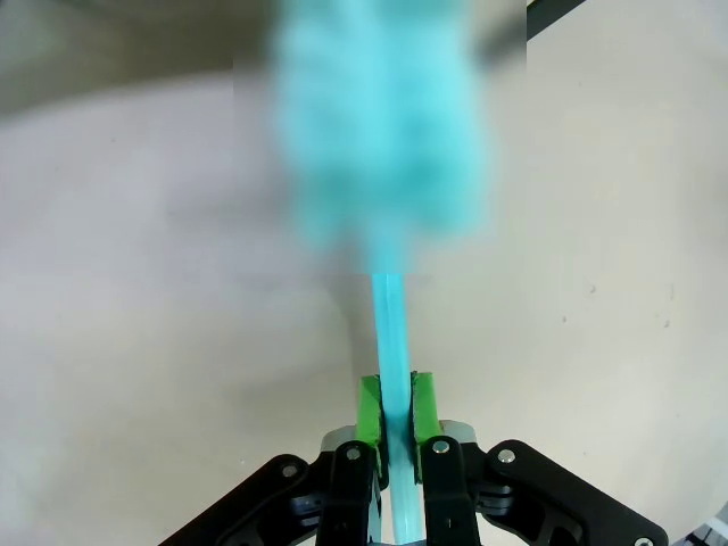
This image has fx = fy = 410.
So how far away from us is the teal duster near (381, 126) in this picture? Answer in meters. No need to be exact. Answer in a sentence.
Relative to the camera, the teal duster near (381, 126) sits at a depth of 0.11 meters.

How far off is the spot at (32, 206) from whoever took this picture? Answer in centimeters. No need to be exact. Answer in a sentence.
Along the camera's viewing axis, the spot at (32, 206) is 16 centimeters out.

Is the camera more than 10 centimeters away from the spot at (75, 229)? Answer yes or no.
Yes

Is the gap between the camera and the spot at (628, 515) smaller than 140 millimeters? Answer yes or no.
Yes

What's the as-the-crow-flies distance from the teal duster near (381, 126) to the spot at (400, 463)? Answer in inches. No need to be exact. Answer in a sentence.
The estimated distance from the spot at (400, 463) to the teal duster near (381, 126) is 4 inches.

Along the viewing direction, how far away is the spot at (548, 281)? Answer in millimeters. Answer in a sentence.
From the lens, the spot at (548, 281) is about 215 millimeters away.

